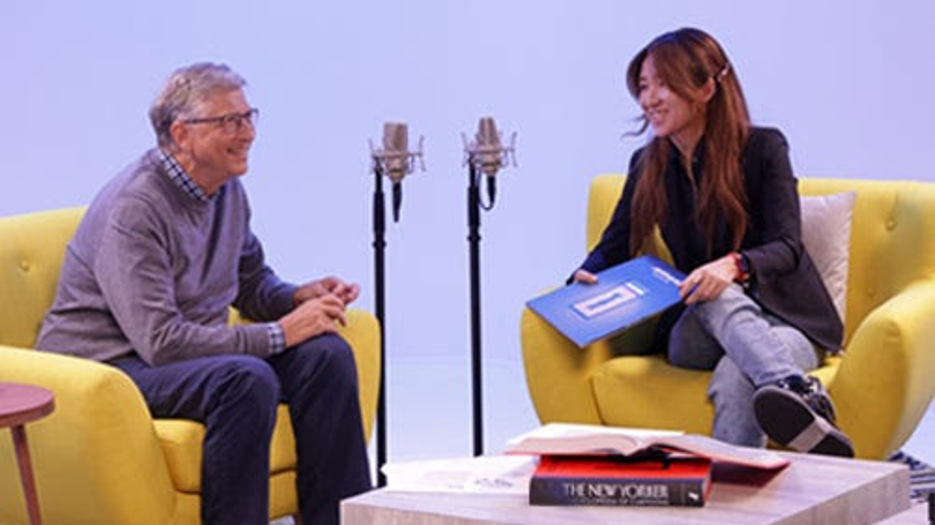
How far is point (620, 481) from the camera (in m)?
2.81
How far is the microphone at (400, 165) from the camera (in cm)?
458.4
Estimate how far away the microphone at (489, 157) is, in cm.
461.3
